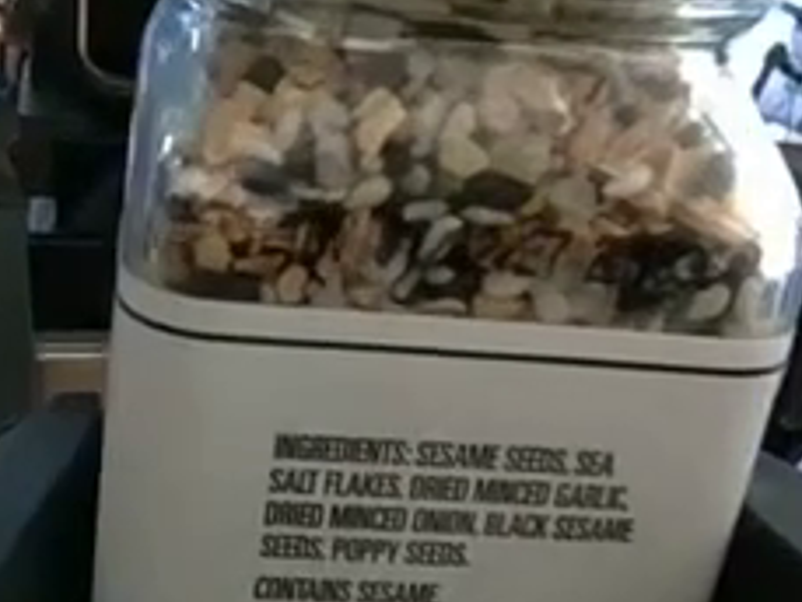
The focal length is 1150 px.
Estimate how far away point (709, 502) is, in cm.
7.4
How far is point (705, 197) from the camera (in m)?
0.069
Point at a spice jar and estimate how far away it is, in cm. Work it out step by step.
Pixel: (460, 292)
Opposite edges: (121, 276), (793, 314)
Size in pixels = √((793 - 121)² + (314 - 276)²) = 673 px
Physical size ≈ 4.3 cm
Depth = focal length · physical size / size in pixels = 1150 · 4.3 / 673 = 7.3 cm
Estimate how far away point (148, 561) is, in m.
0.075
